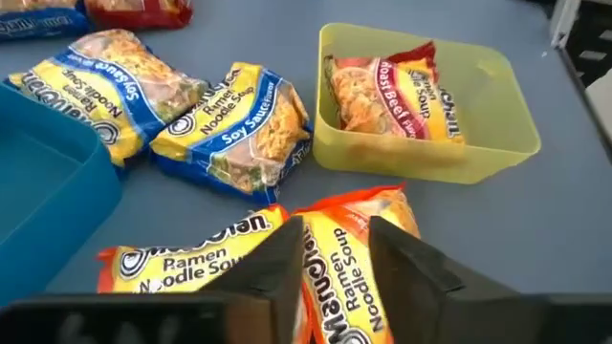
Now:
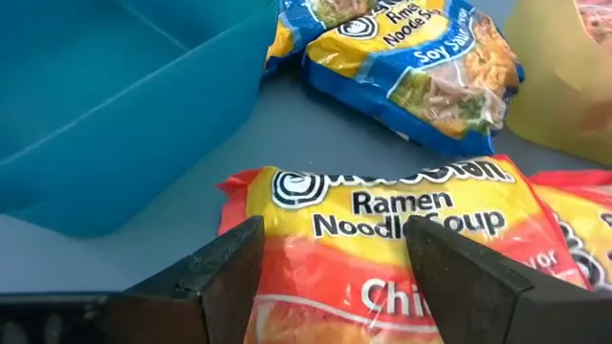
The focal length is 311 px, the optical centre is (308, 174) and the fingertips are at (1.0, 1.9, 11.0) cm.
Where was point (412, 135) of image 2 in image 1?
[229, 193]
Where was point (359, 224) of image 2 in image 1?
[165, 278]
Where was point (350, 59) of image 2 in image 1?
[178, 151]
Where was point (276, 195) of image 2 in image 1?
[121, 271]
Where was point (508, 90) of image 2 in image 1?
[299, 143]
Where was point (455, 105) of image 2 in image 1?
[246, 173]
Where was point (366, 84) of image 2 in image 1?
[194, 164]
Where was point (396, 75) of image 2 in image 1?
[207, 158]
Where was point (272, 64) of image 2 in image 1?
[128, 160]
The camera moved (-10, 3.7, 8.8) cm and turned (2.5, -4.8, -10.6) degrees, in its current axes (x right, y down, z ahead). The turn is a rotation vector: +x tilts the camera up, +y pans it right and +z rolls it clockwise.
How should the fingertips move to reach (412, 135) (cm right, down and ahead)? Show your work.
Same point in image 1: (229, 193)
Lens distortion: small
With the camera's turn undone = (229, 193) rotated by (-2.5, 4.8, 10.6) degrees = (253, 194)
Parallax in x = 253 - 412 = -159 px
Pixels from centre = 253 - 308 = -55 px
Depth = (focal length * move right - pixels from centre * move ahead) / parallax = (311 * (-10) - (-55) * 8.8) / (-159) = (-3110 - (-484)) / (-159) = -2626 / (-159) = 16.5 cm
Right of the camera = (x - centre x) * depth / focal length = (412 - 308) * 16.5 / 311 = 5.5 cm
Down from the camera = (y - centre y) * depth / focal length = (135 - 174) * 16.5 / 311 = -2.1 cm
From the fingertips = (right, down, depth) - fingertips = (5.5, -2.1, 16.5) - (1.0, 1.9, 11.0) = (4.5, -4.0, 5.5) cm
Between the fingers? no
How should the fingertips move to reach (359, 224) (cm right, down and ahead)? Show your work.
Same point in image 1: (165, 278)
Lens distortion: small
With the camera's turn undone = (165, 278) rotated by (-2.5, 4.8, 10.6) degrees = (176, 264)
Parallax in x = 176 - 359 = -183 px
Pixels from centre = 176 - 308 = -132 px
Depth = (focal length * move right - pixels from centre * move ahead) / parallax = (311 * (-10) - (-132) * 8.8) / (-183) = (-3110 - (-1161.6)) / (-183) = -1948.4 / (-183) = 10.6 cm
Right of the camera = (x - centre x) * depth / focal length = (359 - 308) * 10.6 / 311 = 1.7 cm
Down from the camera = (y - centre y) * depth / focal length = (224 - 174) * 10.6 / 311 = 1.7 cm
From the fingertips = (right, down, depth) - fingertips = (1.7, 1.7, 10.6) - (1.0, 1.9, 11.0) = (0.7, -0.2, -0.4) cm
Between the fingers? yes
